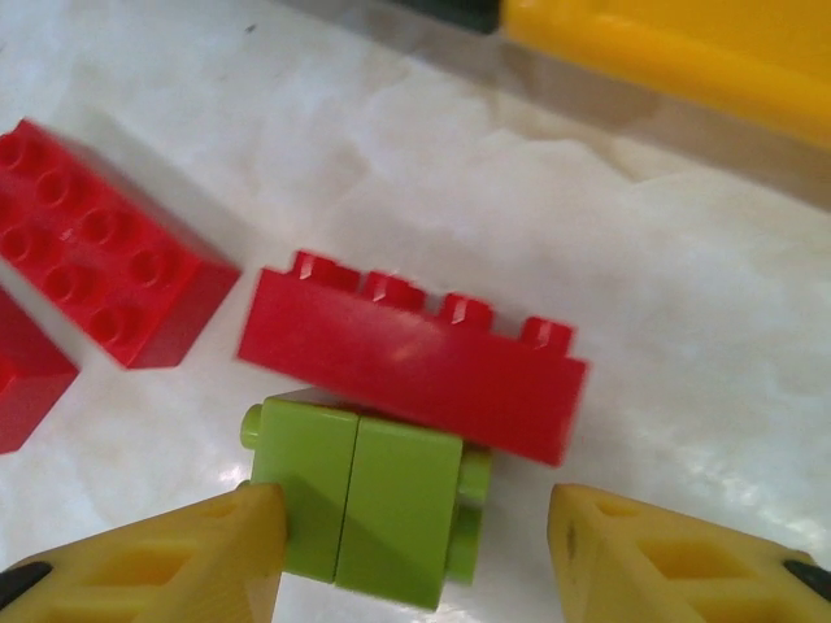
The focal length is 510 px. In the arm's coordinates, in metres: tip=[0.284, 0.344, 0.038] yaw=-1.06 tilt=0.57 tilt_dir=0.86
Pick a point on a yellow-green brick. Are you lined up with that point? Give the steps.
Yellow-green brick: pixel (370, 499)
Spot straight below the gripper: (419, 509)
Gap right in the image: about -0.007 m
Gap up in the image: about 0.003 m
Image right, in the arm's axes = (cos(yaw), sin(yaw)) = (cos(-1.06), sin(-1.06)) = (0.489, -0.872)
Image up, in the arm's axes = (-sin(yaw), cos(yaw)) = (0.872, 0.489)
Move = gap right * image right + gap up * image up = -0.007 * (0.489, -0.872) + 0.003 * (0.872, 0.489) = (-0.001, 0.008) m
Goal = tip + move = (0.284, 0.344) + (-0.001, 0.008) = (0.283, 0.352) m
Distance to move = sqrt((-0.001)^2 + 0.008^2) = 0.008 m
Lined up (within 0.02 m)? 0.008 < 0.02, so yes
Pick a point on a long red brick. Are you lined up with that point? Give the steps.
Long red brick: pixel (416, 362)
Spot straight below the gripper: (419, 509)
Gap right in the image: about 0.000 m
Gap up in the image: about 0.027 m
Image right, in the arm's axes = (cos(yaw), sin(yaw)) = (cos(-1.06), sin(-1.06)) = (0.489, -0.872)
Image up, in the arm's axes = (-sin(yaw), cos(yaw)) = (0.872, 0.489)
Move = gap right * image right + gap up * image up = 0.000 * (0.489, -0.872) + 0.027 * (0.872, 0.489) = (0.024, 0.013) m
Goal = tip + move = (0.284, 0.344) + (0.024, 0.013) = (0.308, 0.357) m
Distance to move = sqrt(0.024^2 + 0.013^2) = 0.027 m
Lined up (within 0.02 m)? 0.027 >= 0.02, so no
